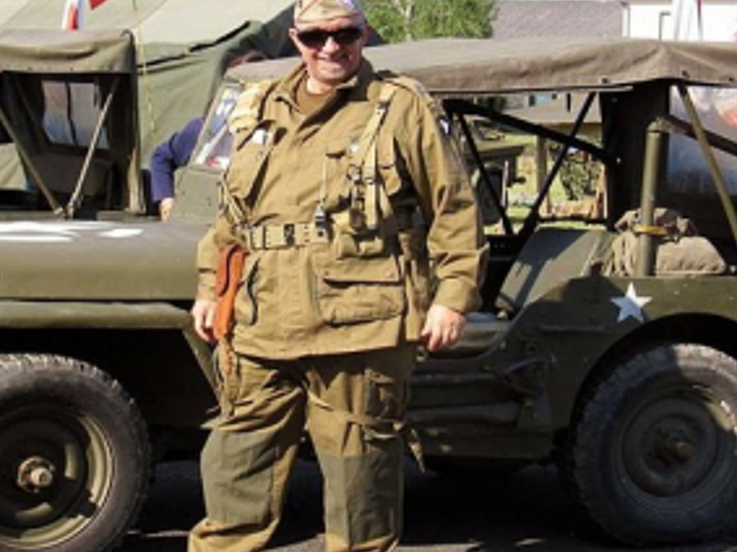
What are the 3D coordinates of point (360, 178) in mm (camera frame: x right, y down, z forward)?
(-21, -264, 4800)

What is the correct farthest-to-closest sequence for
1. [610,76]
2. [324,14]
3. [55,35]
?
1. [55,35]
2. [610,76]
3. [324,14]

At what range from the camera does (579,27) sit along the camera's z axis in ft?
226

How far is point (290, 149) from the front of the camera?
4.91 m

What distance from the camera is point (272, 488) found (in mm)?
4988

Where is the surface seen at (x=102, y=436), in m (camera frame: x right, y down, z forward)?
(-0.80, 0.48, 5.31)

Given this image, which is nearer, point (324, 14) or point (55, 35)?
point (324, 14)

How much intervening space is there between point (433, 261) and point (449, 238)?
0.30 feet

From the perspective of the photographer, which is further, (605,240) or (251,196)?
(605,240)

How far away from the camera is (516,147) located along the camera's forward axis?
8401mm

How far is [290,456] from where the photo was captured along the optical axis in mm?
5030

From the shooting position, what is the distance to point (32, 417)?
5.26 m

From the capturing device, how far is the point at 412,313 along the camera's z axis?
4.86 meters

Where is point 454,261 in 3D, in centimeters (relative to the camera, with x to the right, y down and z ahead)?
(23, -4, 479)

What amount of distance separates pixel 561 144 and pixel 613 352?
1.11 metres

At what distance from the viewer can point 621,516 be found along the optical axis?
603cm

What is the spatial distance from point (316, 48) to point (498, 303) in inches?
79.2

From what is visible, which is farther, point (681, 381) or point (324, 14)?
point (681, 381)

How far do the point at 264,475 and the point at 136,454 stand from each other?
54 cm

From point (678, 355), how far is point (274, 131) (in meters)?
1.87

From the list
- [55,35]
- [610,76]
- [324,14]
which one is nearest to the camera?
[324,14]

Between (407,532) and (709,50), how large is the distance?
1.95 m

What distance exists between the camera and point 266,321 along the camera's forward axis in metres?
4.85
